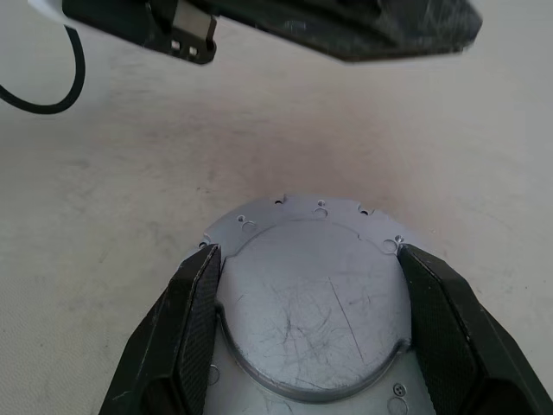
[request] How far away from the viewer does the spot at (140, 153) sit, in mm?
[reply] 182
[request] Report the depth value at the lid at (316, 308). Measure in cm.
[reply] 9.2
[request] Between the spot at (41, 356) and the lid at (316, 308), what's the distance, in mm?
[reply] 97
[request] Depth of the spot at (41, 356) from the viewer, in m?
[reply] 0.116
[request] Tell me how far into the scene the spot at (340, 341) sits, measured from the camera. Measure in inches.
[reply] 3.4
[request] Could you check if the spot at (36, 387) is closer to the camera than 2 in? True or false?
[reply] false
